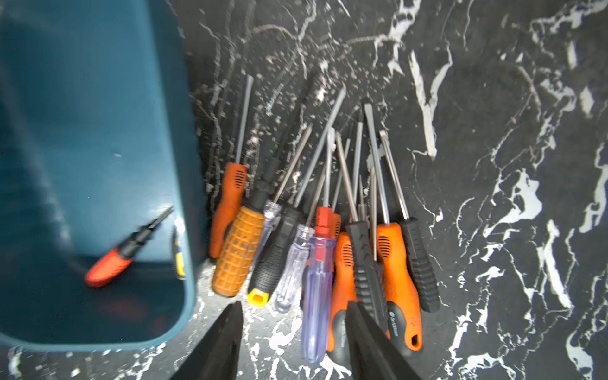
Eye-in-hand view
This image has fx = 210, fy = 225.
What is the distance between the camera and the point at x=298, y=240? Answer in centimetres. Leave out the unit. 19.2
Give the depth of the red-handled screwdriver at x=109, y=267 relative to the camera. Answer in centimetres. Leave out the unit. 19.0
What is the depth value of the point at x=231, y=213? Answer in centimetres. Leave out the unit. 18.0
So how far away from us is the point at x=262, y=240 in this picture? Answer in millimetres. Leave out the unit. 186
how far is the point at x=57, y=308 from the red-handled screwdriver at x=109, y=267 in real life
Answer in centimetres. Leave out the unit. 3.8
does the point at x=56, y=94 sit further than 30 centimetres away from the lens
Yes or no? No.
